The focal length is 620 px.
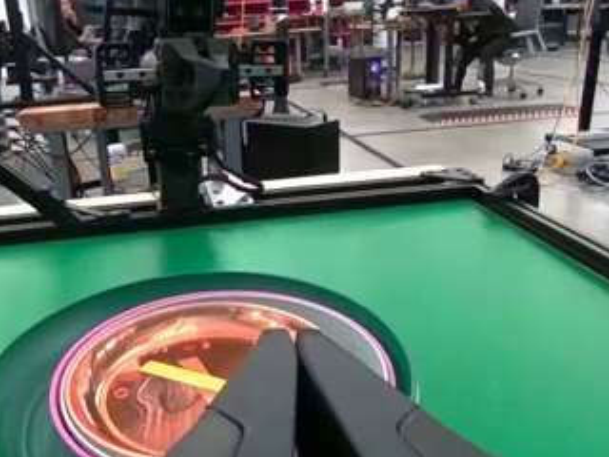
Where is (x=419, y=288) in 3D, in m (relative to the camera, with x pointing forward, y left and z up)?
(0.546, -0.097, -0.052)

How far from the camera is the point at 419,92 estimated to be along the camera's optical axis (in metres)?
5.433

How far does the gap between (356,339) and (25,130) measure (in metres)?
1.721

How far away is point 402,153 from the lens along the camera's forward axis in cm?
399.5

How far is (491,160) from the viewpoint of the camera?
3.758 meters

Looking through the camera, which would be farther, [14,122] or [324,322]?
[14,122]

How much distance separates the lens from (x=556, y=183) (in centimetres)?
368.2

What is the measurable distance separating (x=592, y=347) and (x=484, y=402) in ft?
0.365

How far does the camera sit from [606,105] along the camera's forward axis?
4.192 meters

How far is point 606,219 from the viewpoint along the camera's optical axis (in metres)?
3.107

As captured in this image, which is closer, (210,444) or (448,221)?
(210,444)

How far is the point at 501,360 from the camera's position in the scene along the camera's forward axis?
436 mm

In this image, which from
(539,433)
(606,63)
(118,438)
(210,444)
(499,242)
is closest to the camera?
(210,444)

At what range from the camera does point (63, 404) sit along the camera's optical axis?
0.311 metres

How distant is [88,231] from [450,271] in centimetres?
40.1

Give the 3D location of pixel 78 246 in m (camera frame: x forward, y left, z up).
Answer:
(0.673, 0.254, -0.020)

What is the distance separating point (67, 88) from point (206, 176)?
171.7cm

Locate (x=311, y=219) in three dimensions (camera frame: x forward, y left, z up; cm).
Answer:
(73.1, -0.5, 0.9)

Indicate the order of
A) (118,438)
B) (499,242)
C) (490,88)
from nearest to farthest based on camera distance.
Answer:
(118,438) → (499,242) → (490,88)

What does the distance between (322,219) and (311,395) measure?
0.646 m

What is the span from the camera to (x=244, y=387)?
80 millimetres

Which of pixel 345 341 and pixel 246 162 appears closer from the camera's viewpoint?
pixel 345 341

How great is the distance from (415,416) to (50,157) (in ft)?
6.665
